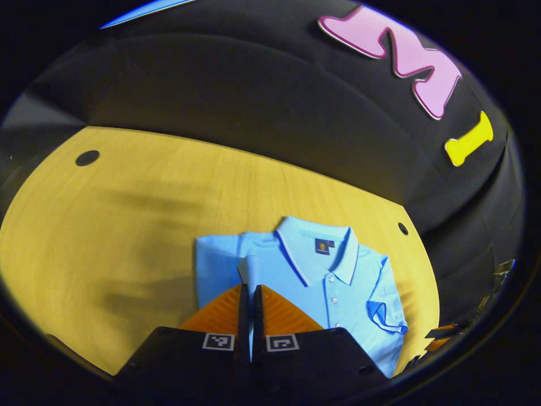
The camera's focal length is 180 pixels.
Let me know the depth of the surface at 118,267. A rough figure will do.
I'd estimate 0.14m.
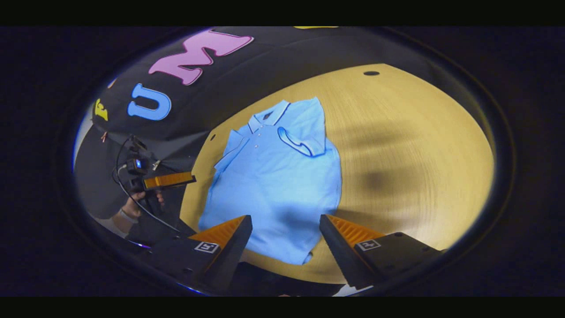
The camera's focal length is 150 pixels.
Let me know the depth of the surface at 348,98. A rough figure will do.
I'd estimate 0.28m.
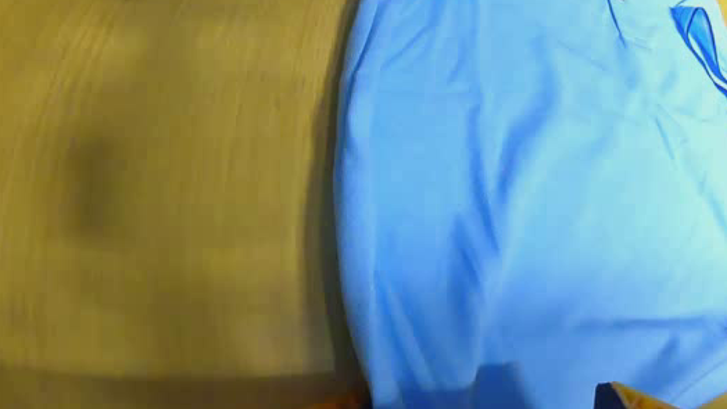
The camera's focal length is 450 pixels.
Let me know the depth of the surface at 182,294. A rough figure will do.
I'd estimate 0.14m.
